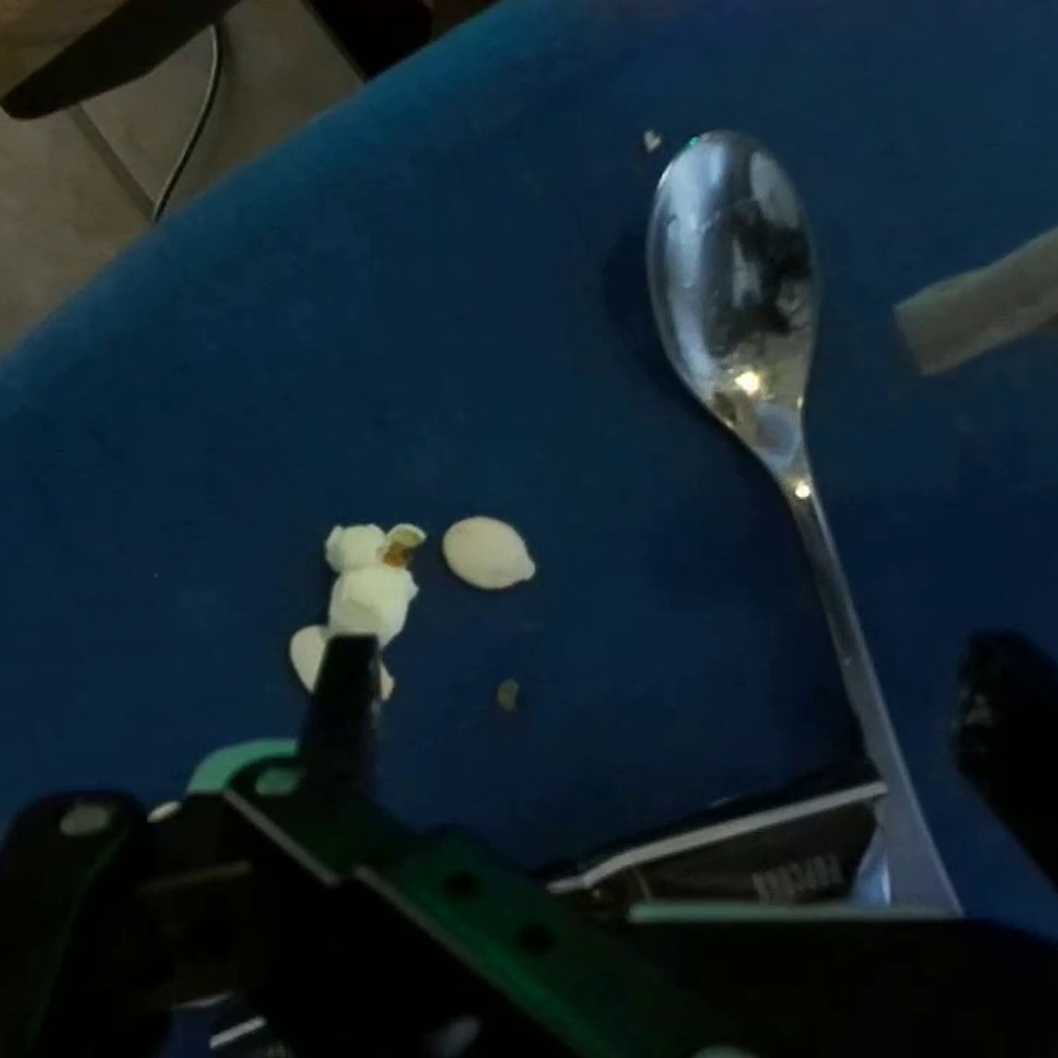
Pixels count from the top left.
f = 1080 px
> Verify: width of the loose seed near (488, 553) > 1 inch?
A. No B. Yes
A
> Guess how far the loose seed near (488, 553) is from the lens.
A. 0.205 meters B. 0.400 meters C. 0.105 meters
A
